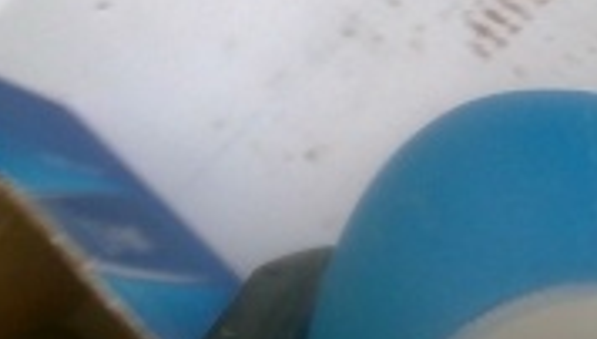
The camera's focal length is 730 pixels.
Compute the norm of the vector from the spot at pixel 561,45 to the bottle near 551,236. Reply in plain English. About 381 millimeters, straight-line.
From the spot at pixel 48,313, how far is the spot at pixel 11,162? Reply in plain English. Looks like 136 millimeters.
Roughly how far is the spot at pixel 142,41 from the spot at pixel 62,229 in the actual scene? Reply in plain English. Roughly 200 millimeters.
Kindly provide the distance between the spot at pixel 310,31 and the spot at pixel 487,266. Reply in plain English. Just about 394 millimeters.
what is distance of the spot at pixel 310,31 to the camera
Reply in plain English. Around 454 millimeters.
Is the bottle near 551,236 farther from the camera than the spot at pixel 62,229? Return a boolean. False
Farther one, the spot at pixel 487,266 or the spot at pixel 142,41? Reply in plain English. The spot at pixel 142,41 is further away.
